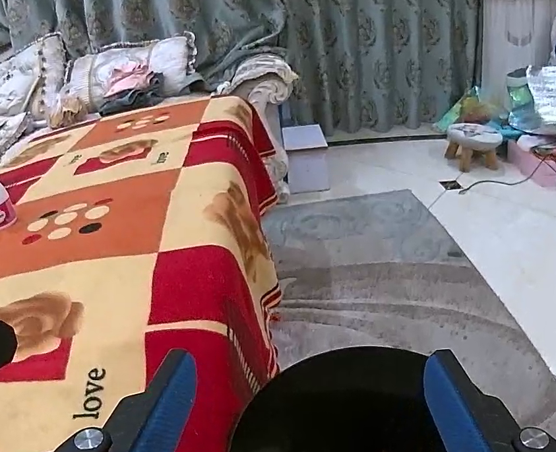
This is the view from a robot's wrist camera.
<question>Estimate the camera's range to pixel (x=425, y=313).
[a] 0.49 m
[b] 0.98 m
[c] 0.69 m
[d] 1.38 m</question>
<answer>[b]</answer>
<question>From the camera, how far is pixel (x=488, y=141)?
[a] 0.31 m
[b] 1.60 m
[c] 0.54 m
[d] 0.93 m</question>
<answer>[b]</answer>
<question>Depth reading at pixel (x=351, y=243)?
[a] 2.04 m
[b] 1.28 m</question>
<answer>[b]</answer>
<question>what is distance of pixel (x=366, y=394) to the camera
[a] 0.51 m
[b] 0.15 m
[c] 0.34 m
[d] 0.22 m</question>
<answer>[c]</answer>
